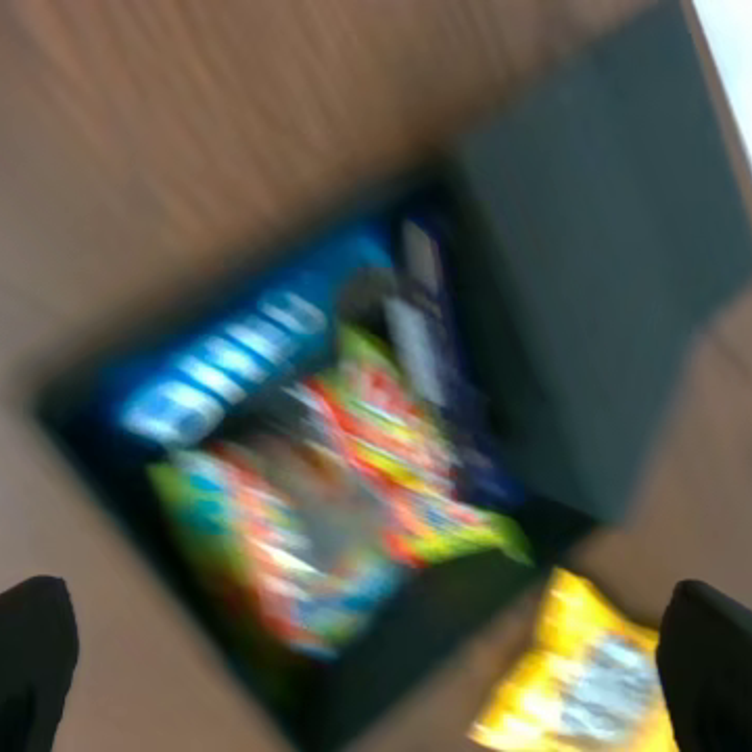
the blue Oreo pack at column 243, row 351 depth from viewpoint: 27 cm
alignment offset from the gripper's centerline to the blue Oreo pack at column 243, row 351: Left by 5 cm; down by 4 cm
